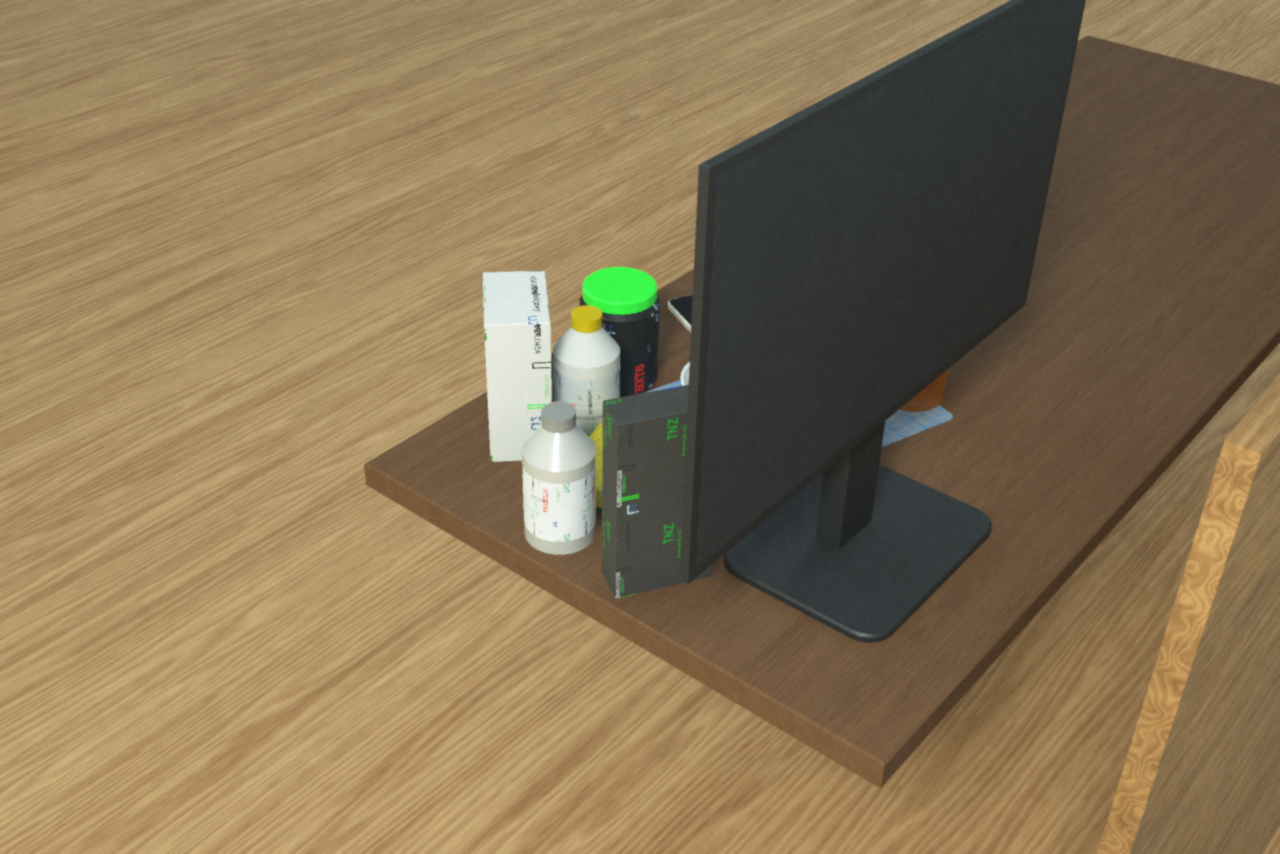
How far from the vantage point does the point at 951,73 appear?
3.566 feet

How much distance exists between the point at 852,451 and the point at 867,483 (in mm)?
65

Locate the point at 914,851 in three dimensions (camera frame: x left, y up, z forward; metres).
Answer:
(-0.367, -0.568, 1.940)

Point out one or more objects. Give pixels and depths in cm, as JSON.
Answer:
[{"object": "bottle", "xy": [559, 483], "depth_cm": 125.7}, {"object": "monitor", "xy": [862, 312], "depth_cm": 112.4}]

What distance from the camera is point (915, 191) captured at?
1116 millimetres

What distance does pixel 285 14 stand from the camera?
4.54 metres

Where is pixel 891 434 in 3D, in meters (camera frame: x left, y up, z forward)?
(-0.254, -0.008, 1.466)

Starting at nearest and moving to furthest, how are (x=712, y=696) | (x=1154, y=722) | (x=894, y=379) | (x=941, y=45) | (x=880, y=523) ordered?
(x=1154, y=722) < (x=941, y=45) < (x=894, y=379) < (x=880, y=523) < (x=712, y=696)

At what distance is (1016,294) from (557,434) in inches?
18.40

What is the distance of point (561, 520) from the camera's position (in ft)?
4.20

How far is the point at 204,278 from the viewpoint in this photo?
3.17m

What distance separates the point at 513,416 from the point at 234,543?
3.959ft

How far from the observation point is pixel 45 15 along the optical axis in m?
4.49

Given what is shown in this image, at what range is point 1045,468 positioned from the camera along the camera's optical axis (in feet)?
4.67

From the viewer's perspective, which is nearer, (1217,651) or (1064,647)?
(1217,651)

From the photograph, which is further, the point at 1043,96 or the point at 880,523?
the point at 880,523

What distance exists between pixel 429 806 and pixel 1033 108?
1.25 meters

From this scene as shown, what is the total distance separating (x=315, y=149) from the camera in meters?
3.72
